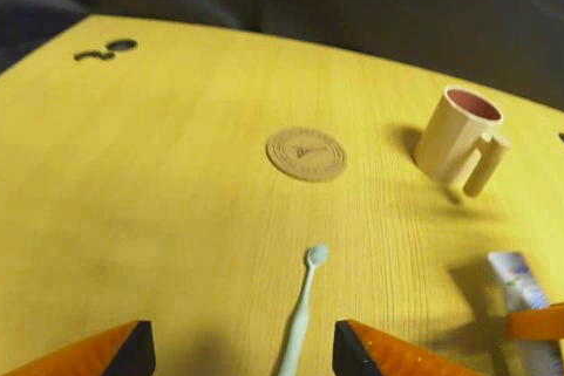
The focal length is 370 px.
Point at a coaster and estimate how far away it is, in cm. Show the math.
Location: (305, 154)
Endpoints: (266, 154), (345, 154)
Size in pixels = 345 - 266 = 79 px
Real size ≈ 9.2 cm
Distance = focal length * real size / size in pixels = 370 * 9.2 / 79 = 43.1 cm
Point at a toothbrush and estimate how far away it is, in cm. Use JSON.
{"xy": [297, 332], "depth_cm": 24.1}
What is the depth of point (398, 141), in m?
0.459
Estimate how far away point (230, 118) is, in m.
0.456
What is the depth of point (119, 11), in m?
0.651
